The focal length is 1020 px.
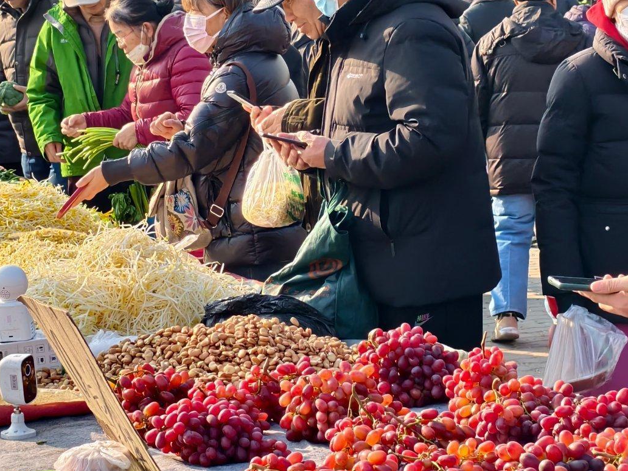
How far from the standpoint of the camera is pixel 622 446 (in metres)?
1.64

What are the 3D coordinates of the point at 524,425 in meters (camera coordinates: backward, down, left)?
(-1.92, 0.36, -0.40)

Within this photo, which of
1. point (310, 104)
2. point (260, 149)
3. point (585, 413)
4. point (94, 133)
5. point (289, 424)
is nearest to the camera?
point (585, 413)

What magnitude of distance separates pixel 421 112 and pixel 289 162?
1.61ft

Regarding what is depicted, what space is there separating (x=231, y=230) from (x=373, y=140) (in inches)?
56.0

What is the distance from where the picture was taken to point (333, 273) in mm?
3247

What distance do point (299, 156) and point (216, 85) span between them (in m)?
1.10

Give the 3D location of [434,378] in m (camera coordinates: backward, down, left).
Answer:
(-2.39, 0.34, -0.28)

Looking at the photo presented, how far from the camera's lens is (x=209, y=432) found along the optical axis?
7.06ft

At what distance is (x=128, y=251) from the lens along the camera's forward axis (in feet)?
11.5

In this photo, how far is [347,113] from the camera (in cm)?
330

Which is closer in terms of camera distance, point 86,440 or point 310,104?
point 86,440

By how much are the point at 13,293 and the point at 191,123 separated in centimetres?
172

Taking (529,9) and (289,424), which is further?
(529,9)

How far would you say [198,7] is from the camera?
4.53m

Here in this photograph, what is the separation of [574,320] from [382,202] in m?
0.71

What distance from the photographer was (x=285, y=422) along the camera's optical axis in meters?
2.25

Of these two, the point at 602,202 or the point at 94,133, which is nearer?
the point at 602,202

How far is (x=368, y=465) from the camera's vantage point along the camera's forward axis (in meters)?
1.62

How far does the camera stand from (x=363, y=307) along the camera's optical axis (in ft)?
10.7

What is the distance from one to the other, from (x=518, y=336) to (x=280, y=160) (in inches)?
126

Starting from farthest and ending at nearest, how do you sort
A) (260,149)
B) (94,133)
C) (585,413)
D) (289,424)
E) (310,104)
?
(94,133), (260,149), (310,104), (289,424), (585,413)

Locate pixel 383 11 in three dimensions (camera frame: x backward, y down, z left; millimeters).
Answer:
(-3217, -711, -221)
